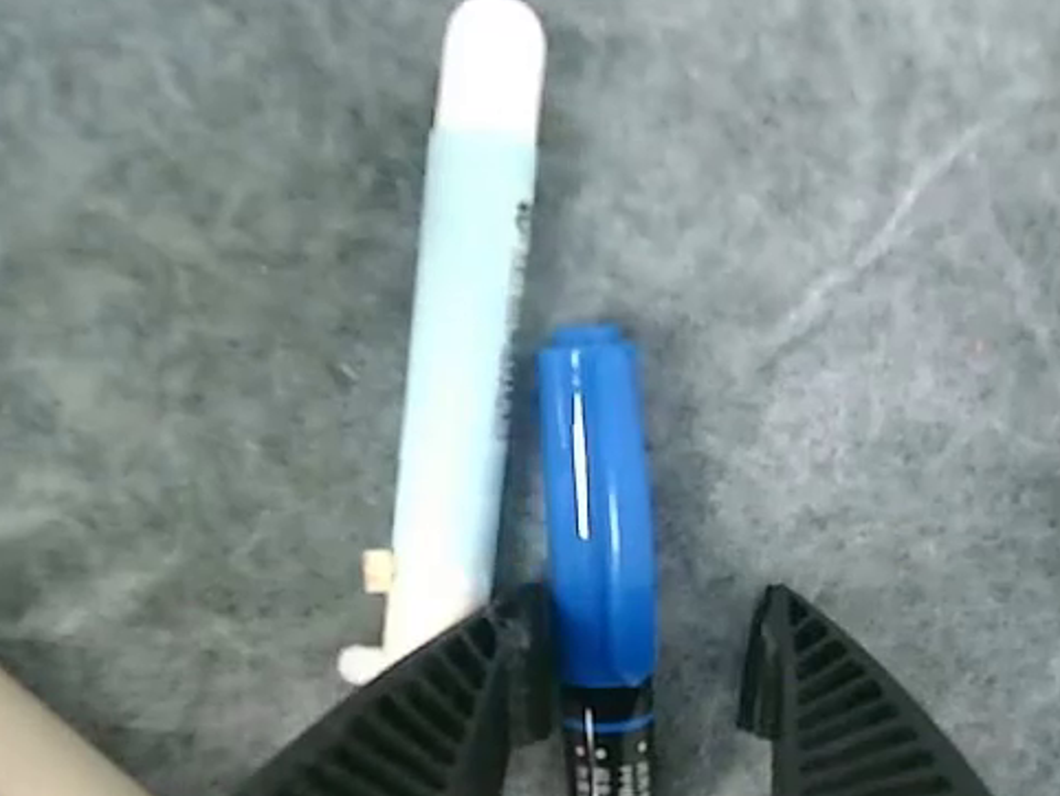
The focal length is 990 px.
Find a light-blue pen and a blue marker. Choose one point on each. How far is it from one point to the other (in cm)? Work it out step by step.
Light-blue pen: at (480, 174), depth ≈ 10.7 cm
Blue marker: at (592, 427), depth ≈ 11.1 cm
Offset in the image plane ≈ 3.0 cm
Depth offset = 11.1 - 10.7 = 0.4 cm
Total distance = √(offset in the image plane² + depth offset²) = √(3.0² + 0.4²) = 3.0 cm
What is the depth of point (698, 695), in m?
0.125
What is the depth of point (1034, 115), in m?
0.117
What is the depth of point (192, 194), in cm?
11.5
